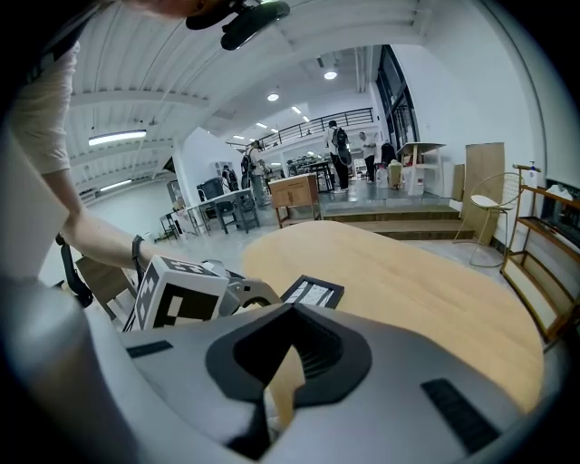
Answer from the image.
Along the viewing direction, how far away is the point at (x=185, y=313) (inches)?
3.6 inches

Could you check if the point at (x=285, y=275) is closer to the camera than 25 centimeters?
nope

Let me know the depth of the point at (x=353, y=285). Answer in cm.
28.5 centimeters

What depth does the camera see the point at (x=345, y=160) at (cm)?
270.1 centimeters

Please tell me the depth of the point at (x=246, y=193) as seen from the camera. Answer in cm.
242.7 centimeters

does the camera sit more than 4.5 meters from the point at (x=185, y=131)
nope

